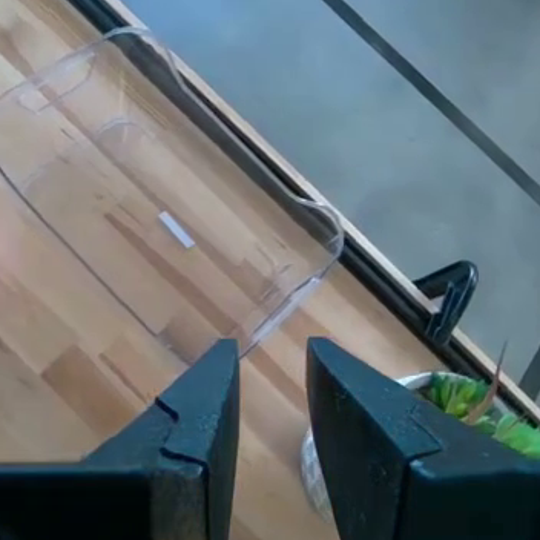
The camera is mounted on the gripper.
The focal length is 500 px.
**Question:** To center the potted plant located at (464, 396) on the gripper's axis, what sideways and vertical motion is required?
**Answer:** The in-plane displacement from the gripper axis to the potted plant located at (464, 396) amounts to 14.8 centimetres to the right and 14.2 centimetres down.

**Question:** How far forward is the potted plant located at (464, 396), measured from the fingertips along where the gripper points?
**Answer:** It's 19.3 centimetres.

